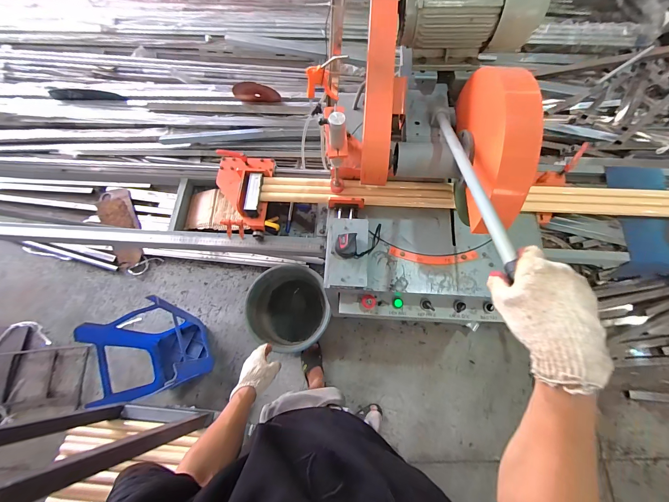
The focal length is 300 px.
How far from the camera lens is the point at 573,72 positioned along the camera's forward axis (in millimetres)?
1826

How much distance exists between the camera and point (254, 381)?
65.3 centimetres

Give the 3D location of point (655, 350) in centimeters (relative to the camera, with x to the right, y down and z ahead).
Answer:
(151.0, 46.9, 141.4)

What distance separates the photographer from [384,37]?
26.58 inches

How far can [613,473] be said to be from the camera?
1320 millimetres

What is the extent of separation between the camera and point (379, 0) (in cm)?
70.0

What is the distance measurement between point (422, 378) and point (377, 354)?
24.0cm

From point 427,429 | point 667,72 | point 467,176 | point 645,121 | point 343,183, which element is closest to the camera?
point 467,176

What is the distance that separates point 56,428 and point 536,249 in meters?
1.187

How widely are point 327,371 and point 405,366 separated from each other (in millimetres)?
384

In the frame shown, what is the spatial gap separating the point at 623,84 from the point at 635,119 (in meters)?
0.262

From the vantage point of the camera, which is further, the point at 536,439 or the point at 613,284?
the point at 613,284

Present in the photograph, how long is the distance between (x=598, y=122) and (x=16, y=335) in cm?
335.8

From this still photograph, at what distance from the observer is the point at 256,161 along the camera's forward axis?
3.272 ft

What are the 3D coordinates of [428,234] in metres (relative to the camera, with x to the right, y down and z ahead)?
(0.283, -0.050, 0.903)

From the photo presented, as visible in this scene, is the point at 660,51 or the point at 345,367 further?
the point at 660,51

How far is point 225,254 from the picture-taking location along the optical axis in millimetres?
1716

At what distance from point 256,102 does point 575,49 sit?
1.980 metres

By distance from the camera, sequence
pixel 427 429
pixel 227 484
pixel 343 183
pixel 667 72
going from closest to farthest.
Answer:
pixel 227 484 → pixel 343 183 → pixel 427 429 → pixel 667 72

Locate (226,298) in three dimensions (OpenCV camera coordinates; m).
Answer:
(-0.575, 0.254, 1.598)

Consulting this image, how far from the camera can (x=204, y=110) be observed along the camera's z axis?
6.395 feet

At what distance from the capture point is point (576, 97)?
1654 millimetres

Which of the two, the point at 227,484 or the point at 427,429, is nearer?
the point at 227,484
